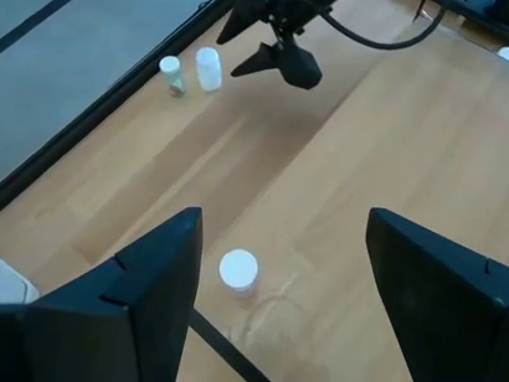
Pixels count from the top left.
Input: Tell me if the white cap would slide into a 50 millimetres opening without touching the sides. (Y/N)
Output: Y.
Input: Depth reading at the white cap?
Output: 273 millimetres.
